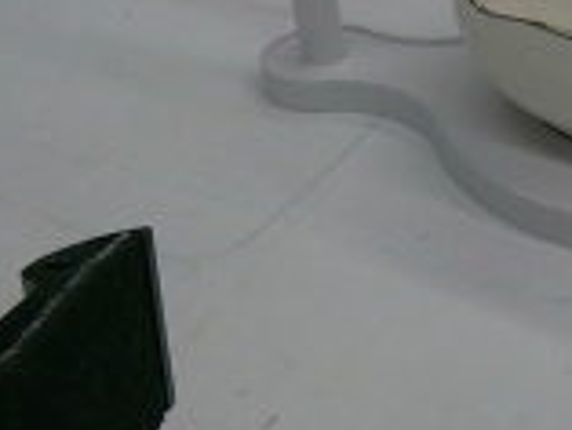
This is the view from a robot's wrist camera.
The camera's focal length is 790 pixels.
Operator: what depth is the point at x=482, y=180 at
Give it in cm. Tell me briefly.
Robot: Roughly 27.8cm from the viewpoint.
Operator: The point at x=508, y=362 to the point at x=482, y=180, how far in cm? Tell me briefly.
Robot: That's roughly 7.7cm.
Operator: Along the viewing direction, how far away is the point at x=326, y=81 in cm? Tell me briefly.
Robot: Somewhere near 34.5cm.
